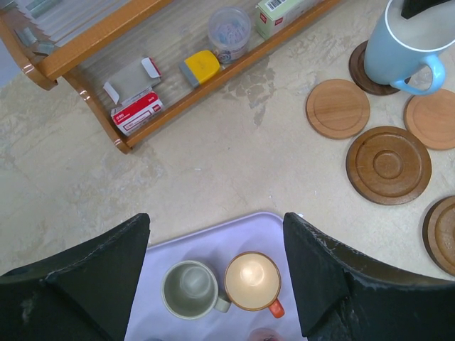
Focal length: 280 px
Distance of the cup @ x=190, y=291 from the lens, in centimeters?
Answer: 36.0 centimeters, roughly.
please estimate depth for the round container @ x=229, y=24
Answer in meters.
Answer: 0.395 meters, roughly.
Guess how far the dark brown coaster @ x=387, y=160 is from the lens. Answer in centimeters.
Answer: 37.6 centimeters, roughly.
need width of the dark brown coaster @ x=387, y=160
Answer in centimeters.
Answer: roughly 11.2 centimeters
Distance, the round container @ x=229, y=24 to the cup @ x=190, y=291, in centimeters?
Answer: approx 37.4 centimeters
